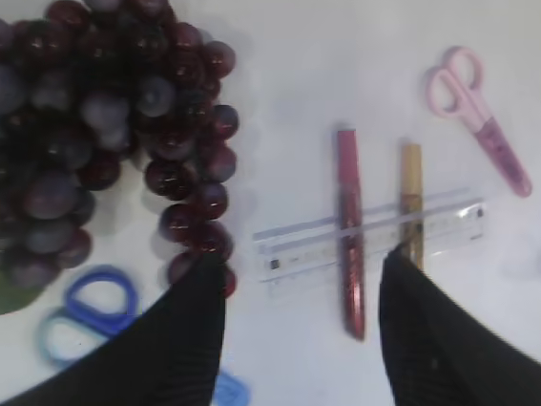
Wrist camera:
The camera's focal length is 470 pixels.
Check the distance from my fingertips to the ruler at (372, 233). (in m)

0.183 meters.

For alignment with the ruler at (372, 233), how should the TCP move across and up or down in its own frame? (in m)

0.046 meters to the right / 0.076 meters down.

